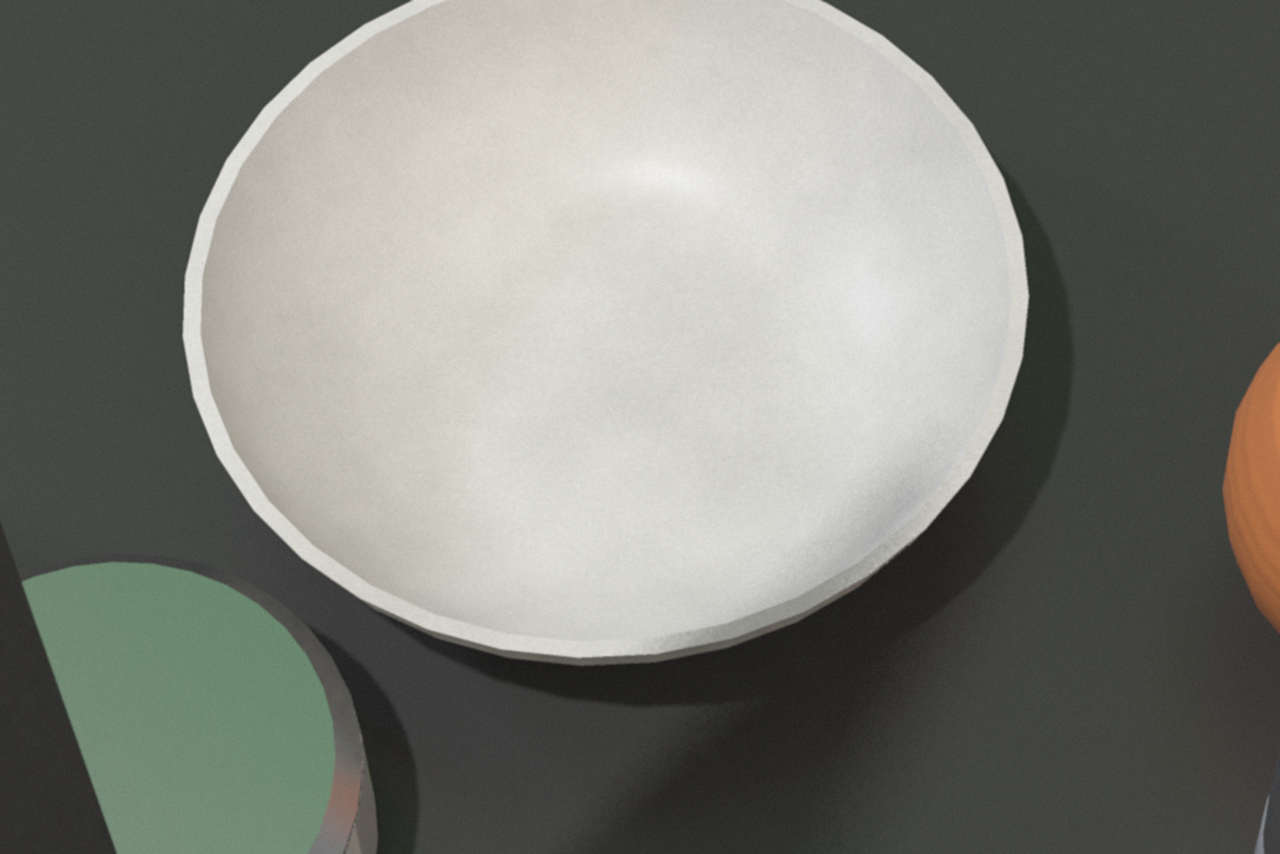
Comparing point (258,821) and point (492,109), the smaller distance from the camera belongs to point (258,821).
The z-distance from the camera to the bowl at (605,317) is 68.8 centimeters.
Point (518,336) sits 68.6 centimeters from the camera.
